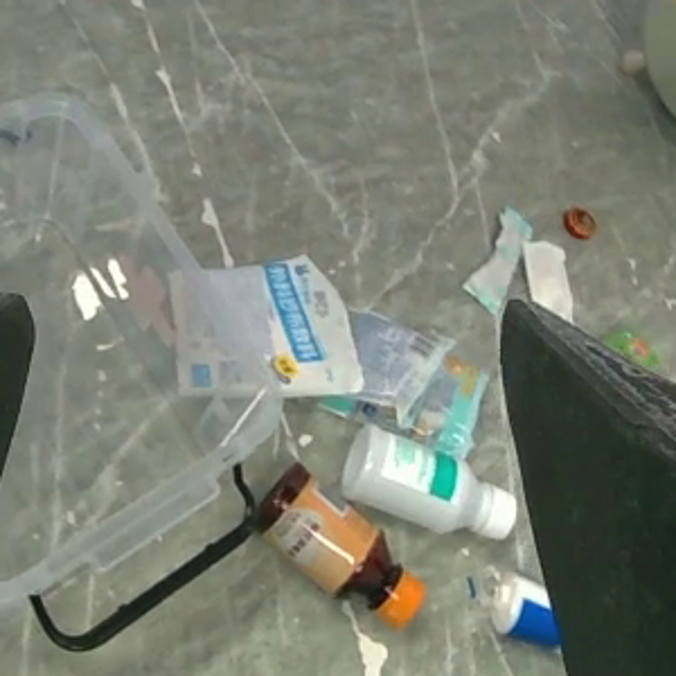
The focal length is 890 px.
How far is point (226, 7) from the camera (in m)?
0.706
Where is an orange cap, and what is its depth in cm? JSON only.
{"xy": [397, 609], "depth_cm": 47.0}
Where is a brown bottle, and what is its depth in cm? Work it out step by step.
Pixel: (327, 539)
Edges: (271, 492), (413, 613)
Apparent span = sqrt((413 - 271)^2 + (613 - 492)^2) = 187 px
True span: about 10.0 cm
Distance from the camera = focal length * true span / apparent span = 890 * 10.0 / 187 = 47.6 cm
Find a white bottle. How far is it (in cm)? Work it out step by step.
Pixel: (413, 483)
Edges: (347, 456), (512, 524)
Apparent span = sqrt((512 - 347)^2 + (524 - 456)^2) = 178 px
True span: about 10.5 cm
Distance from the camera = focal length * true span / apparent span = 890 * 10.5 / 178 = 52.5 cm
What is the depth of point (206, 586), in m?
0.477
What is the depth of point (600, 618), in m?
0.100
